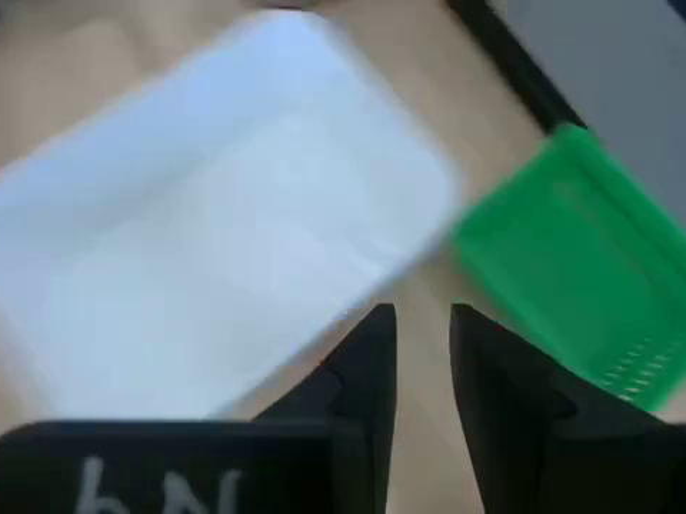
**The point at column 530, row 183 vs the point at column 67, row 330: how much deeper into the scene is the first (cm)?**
7.8

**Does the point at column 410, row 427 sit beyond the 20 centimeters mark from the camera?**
Yes.

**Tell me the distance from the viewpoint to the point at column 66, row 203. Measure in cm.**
23.6

